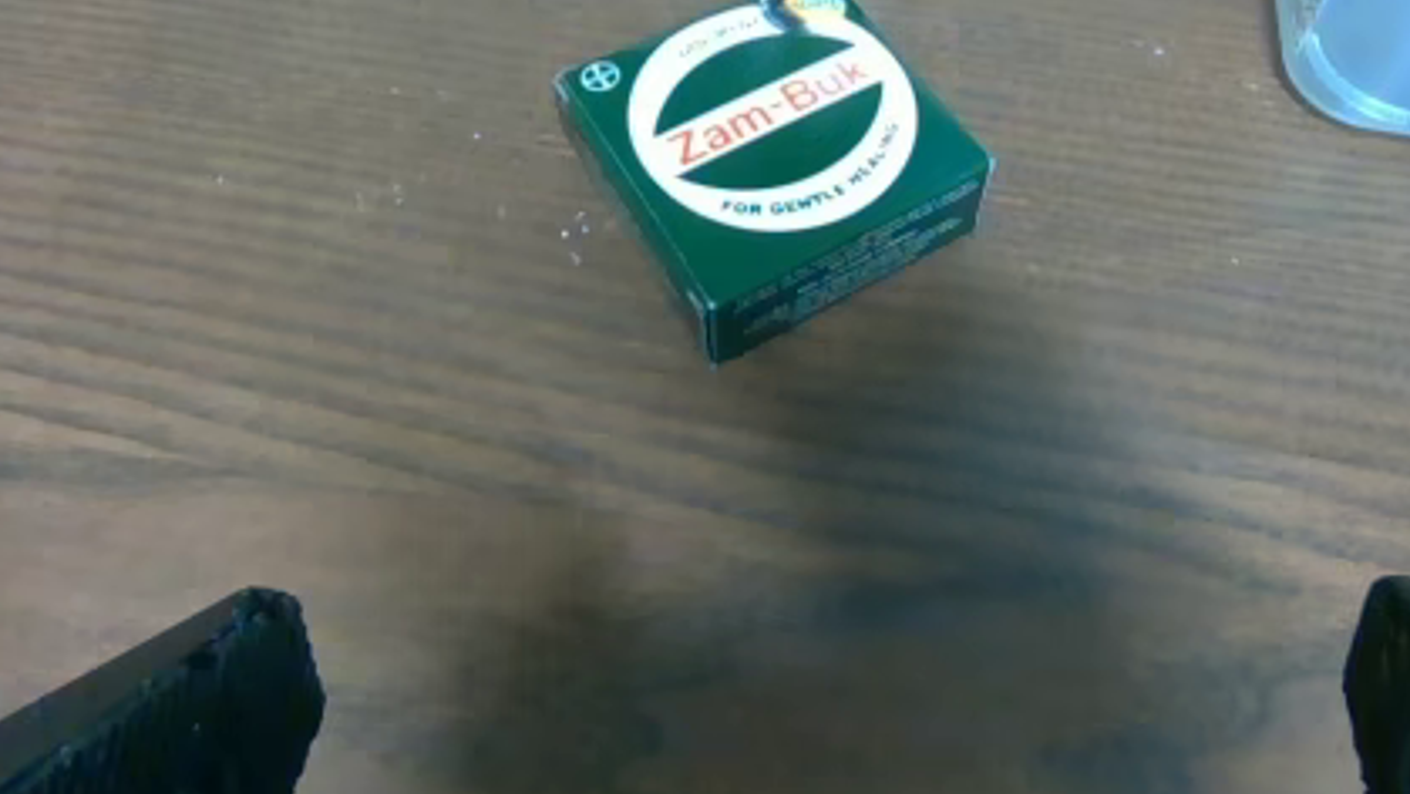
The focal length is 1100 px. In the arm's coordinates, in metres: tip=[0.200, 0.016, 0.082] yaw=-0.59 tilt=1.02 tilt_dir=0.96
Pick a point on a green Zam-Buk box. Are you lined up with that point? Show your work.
Green Zam-Buk box: at (792, 166)
Going straight down, the gripper lands at: (772, 778)
Gap right in the picture ≈ 0.000 m
Gap up in the picture ≈ 0.104 m
Picture right, in the arm's axes = (cos(yaw), sin(yaw)) = (cos(-0.59), sin(-0.59)) = (0.831, -0.556)
Picture up, in the arm's axes = (-sin(yaw), cos(yaw)) = (0.556, 0.831)
Move = gap right * picture right + gap up * picture up = 0.000 * (0.831, -0.556) + 0.104 * (0.556, 0.831) = (0.058, 0.086) m
Target = tip + move = (0.200, 0.016) + (0.058, 0.086) = (0.258, 0.102) m
Distance to move = sqrt(0.058^2 + 0.086^2) = 0.104 m
Lined up (within 0.02 m)? 0.104 >= 0.02, so no
